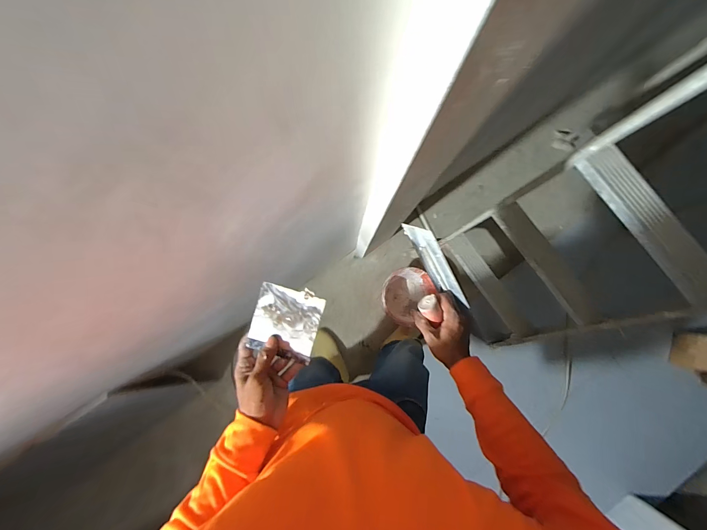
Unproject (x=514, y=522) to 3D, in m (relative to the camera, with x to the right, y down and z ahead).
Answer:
(0.128, 0.204, 0.247)

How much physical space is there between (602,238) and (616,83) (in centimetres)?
65.2

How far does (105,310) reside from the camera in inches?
17.03

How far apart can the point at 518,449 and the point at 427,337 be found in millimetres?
206

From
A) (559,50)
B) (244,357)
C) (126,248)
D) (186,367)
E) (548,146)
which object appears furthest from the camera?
(548,146)

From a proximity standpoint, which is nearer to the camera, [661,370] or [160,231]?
[160,231]

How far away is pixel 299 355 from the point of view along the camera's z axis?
470 millimetres

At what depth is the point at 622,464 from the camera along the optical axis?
4.635ft

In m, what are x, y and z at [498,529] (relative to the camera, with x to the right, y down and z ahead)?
(0.111, 0.201, 0.237)

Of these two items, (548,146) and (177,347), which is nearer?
(177,347)

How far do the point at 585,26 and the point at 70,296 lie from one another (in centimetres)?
180.7

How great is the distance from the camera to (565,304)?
0.926 metres

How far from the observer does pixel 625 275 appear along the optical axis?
1.338 metres

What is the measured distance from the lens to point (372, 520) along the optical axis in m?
0.247

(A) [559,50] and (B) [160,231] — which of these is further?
(A) [559,50]

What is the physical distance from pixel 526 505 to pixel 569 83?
65.24 inches

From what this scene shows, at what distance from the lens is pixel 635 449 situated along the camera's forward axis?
1417 mm

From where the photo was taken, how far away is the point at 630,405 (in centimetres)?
141.1

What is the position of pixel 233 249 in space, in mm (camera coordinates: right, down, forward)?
(-186, -24, 479)

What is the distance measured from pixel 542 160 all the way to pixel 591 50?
17.44 inches

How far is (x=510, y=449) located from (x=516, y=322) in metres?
0.937

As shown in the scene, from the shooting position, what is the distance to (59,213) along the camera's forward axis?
8.11 inches

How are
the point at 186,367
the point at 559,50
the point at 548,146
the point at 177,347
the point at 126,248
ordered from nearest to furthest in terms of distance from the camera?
the point at 126,248, the point at 177,347, the point at 186,367, the point at 559,50, the point at 548,146
